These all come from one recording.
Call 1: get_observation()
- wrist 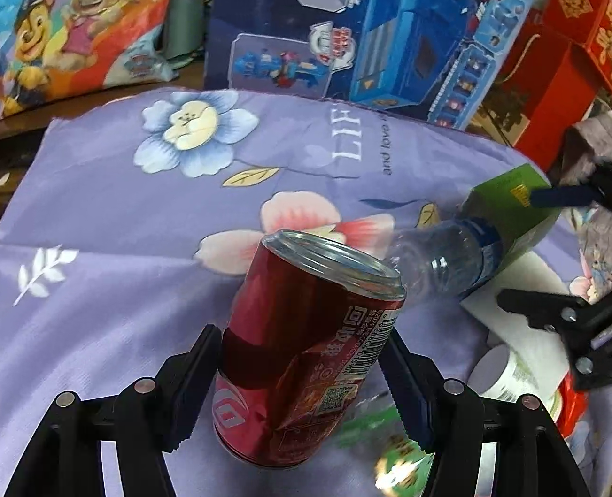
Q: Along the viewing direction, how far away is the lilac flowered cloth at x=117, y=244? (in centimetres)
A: 19.6 cm.
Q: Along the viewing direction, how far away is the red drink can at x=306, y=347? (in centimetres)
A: 8.2 cm.
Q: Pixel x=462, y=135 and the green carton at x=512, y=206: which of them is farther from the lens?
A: Pixel x=462, y=135.
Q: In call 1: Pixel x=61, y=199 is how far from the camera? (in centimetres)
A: 20.3 cm.
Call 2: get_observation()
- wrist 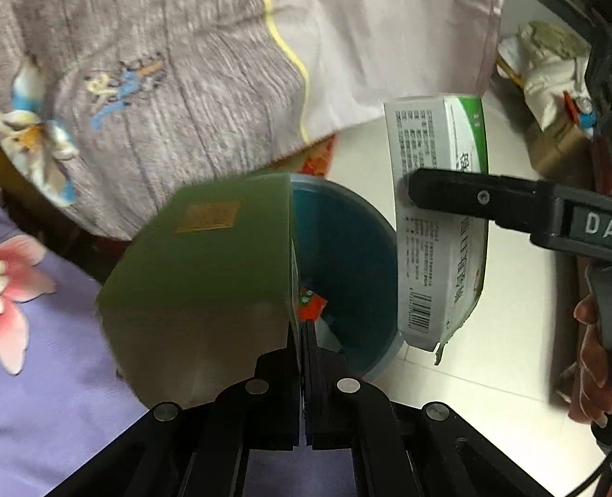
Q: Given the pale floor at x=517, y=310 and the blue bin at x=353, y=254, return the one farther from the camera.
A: The pale floor.
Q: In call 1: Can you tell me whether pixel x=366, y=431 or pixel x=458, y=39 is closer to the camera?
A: Pixel x=366, y=431.
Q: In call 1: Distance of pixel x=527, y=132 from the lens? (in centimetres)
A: 47.9 cm.
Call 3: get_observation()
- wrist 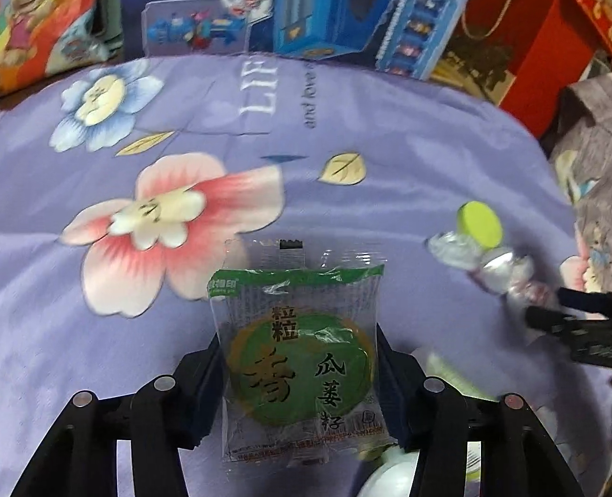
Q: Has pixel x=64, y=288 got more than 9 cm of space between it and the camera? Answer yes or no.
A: Yes.
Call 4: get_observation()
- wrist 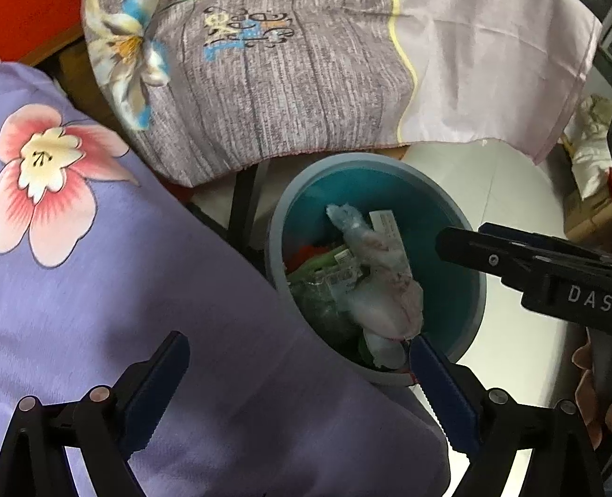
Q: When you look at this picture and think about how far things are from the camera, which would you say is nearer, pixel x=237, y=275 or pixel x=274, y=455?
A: Pixel x=274, y=455.
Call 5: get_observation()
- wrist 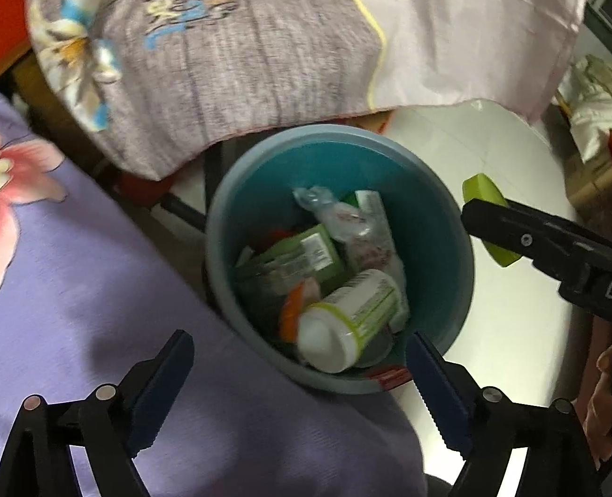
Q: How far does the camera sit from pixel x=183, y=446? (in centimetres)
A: 9.5 cm.
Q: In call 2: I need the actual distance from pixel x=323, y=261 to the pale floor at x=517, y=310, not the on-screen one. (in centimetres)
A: 79.1 cm.
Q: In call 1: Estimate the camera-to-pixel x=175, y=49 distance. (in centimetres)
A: 38.1 cm.
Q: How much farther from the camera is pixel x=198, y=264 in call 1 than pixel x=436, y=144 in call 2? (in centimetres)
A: 7.7 cm.
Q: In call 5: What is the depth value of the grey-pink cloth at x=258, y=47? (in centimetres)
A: 24.0 cm.
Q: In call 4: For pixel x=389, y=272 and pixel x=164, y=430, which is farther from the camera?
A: Pixel x=389, y=272.
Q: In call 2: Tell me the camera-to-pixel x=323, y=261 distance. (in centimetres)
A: 38.9 cm.
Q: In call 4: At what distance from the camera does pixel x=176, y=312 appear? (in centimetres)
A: 12.9 cm.
